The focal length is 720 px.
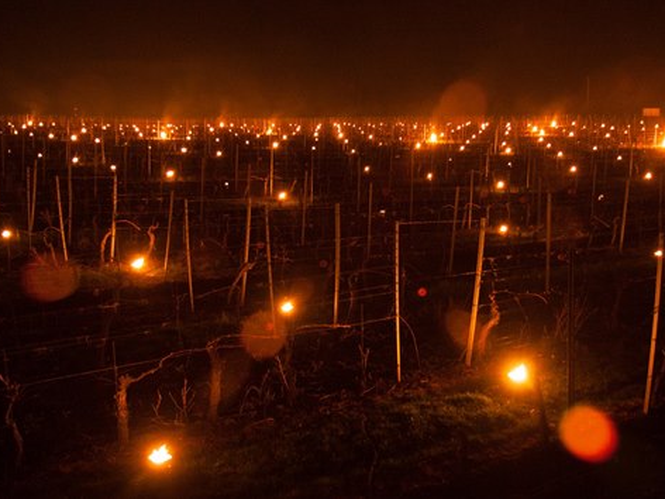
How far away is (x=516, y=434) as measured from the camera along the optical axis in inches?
193

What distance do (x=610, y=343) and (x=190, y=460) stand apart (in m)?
4.13

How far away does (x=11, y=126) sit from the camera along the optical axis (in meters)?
41.4

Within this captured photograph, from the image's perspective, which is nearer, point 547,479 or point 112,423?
point 547,479

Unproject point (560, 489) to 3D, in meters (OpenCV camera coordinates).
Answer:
(1.35, 1.42, 4.19)

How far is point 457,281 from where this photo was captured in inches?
346

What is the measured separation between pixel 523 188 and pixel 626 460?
39.7 feet

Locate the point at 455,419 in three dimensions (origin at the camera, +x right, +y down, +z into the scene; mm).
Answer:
(885, 1218, 5106)

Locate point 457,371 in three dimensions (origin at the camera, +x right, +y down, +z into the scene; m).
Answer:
(1.04, 1.02, 5.93)

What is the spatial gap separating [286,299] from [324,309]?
0.54 metres

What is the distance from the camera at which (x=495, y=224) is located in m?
12.2

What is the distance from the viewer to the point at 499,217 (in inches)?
500

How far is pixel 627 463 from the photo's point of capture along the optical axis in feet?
14.8

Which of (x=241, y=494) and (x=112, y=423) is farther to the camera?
(x=112, y=423)

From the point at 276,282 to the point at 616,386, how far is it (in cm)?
405

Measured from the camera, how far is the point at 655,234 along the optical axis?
1168 centimetres

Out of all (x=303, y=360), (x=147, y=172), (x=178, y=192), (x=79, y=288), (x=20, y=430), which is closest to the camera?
(x=20, y=430)

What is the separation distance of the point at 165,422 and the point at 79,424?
0.59 m

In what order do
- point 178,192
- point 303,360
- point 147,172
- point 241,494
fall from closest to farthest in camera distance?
point 241,494 < point 303,360 < point 178,192 < point 147,172

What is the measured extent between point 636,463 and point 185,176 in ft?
47.8

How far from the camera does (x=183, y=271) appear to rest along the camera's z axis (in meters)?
8.91

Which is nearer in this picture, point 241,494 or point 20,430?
point 241,494

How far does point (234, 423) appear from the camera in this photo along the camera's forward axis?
5018 millimetres
